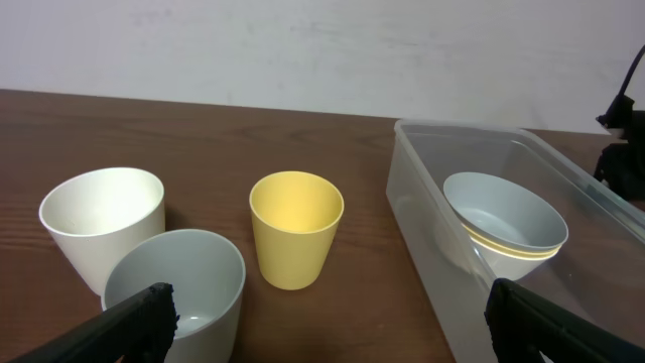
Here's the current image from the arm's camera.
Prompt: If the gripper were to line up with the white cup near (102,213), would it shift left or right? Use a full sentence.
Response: Measured against the claw, the white cup near (102,213) lies left.

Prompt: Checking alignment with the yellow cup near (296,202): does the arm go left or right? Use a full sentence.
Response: To bring the tool in line with the yellow cup near (296,202), nudge it left.

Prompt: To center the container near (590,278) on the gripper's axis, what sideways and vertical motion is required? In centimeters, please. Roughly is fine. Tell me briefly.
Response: You'd move 26 centimeters right and 15 centimeters down.

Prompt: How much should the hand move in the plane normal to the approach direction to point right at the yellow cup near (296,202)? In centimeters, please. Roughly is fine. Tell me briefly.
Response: The gripper should go 3 centimeters left and 8 centimeters down.

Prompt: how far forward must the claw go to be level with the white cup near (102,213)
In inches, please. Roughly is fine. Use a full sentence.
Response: Measured along the approach axis, the fingertips are short of the white cup near (102,213) by 6 inches.

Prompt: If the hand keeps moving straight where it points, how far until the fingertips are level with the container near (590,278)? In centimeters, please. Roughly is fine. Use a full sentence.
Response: Only counting the approach direction, the container near (590,278) is forward of the fingertip plane by 17 centimeters.

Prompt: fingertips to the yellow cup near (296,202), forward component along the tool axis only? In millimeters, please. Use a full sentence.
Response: For the fingertips to be even with the yellow cup near (296,202), the arm must advance 192 millimeters.

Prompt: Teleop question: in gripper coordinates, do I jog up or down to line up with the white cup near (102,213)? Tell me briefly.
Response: Go down.

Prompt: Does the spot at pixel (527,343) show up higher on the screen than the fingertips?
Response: No.

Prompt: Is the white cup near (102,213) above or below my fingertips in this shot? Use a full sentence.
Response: The white cup near (102,213) appears above the fingertips in the shot.

